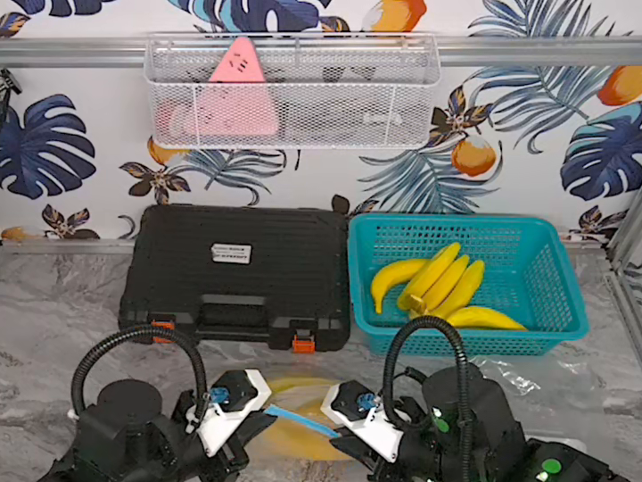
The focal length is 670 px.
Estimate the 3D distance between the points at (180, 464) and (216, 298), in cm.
44.3
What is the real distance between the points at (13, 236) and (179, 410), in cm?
74.6
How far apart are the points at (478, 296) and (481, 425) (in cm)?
62.1
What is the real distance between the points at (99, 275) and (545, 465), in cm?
85.5
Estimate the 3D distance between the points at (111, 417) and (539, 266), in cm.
84.0
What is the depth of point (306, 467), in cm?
96.4
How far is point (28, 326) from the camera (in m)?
1.139
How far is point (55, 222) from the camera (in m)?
1.258
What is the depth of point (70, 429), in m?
1.001
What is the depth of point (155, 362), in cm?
108.4
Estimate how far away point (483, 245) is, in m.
1.166
